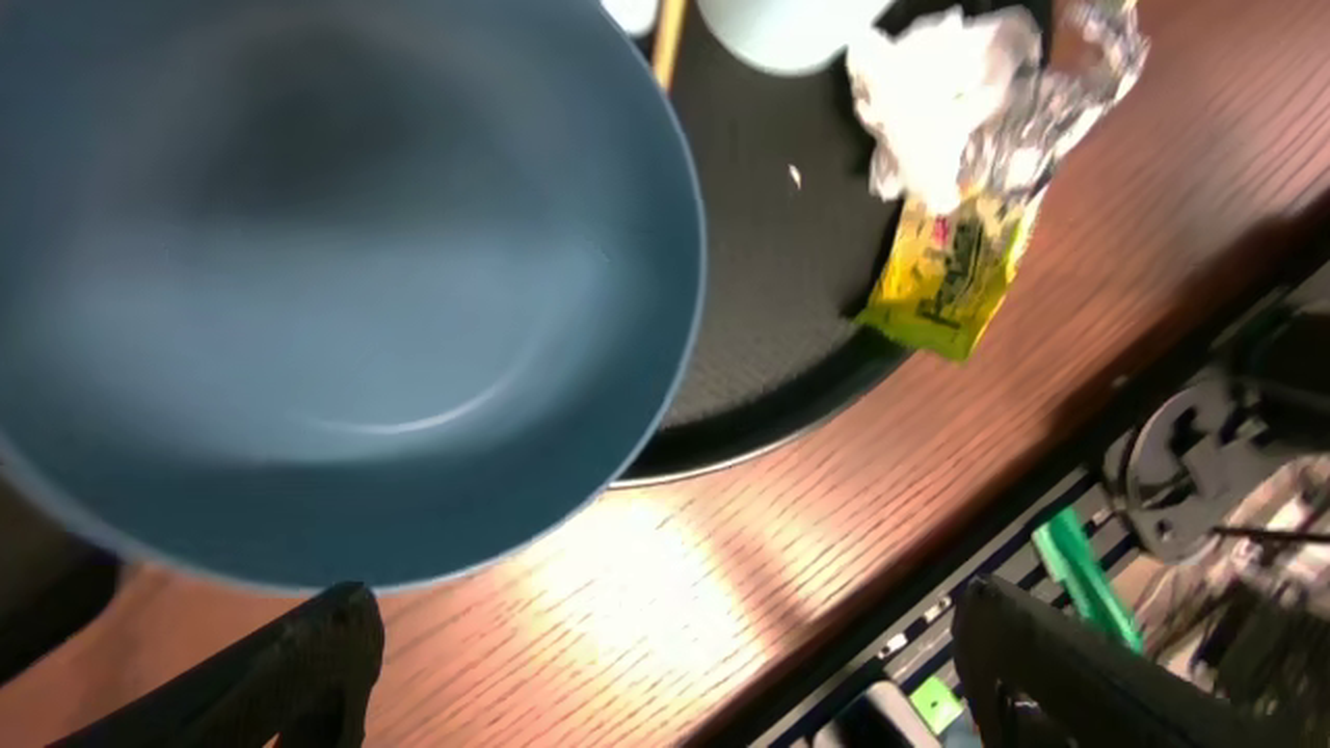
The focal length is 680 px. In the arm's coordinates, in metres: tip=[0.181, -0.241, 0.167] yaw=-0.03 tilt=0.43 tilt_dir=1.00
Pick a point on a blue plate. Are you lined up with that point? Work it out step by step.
Blue plate: at (314, 273)
Going straight down, the gripper lands at: (575, 439)
Error right in the image ≈ -0.087 m
Error up in the image ≈ 0.055 m
Image right, in the arm's axes = (cos(yaw), sin(yaw)) = (cos(-0.03), sin(-0.03)) = (1.000, -0.030)
Image up, in the arm's axes = (-sin(yaw), cos(yaw)) = (0.030, 1.000)
Move = error right · image right + error up · image up = -0.087 · (1.000, -0.030) + 0.055 · (0.030, 1.000) = (-0.085, 0.058) m
Target = tip + move = (0.181, -0.241) + (-0.085, 0.058) = (0.096, -0.183) m
Length of the move = √((-0.085)² + 0.058²) = 0.103 m
Lined up (within 0.02 m)? 0.103 ≥ 0.02, so no
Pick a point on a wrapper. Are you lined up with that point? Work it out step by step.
Wrapper: at (946, 281)
Going straight down, the gripper lands at: (575, 439)
Error right in the image ≈ 0.144 m
Error up in the image ≈ 0.055 m
Image right, in the arm's axes = (cos(yaw), sin(yaw)) = (cos(-0.03), sin(-0.03)) = (1.000, -0.030)
Image up, in the arm's axes = (-sin(yaw), cos(yaw)) = (0.030, 1.000)
Move = error right · image right + error up · image up = 0.144 · (1.000, -0.030) + 0.055 · (0.030, 1.000) = (0.146, 0.051) m
Target = tip + move = (0.181, -0.241) + (0.146, 0.051) = (0.327, -0.190) m
Length of the move = √(0.146² + 0.051²) = 0.155 m
Lined up (within 0.02 m)? 0.155 ≥ 0.02, so no
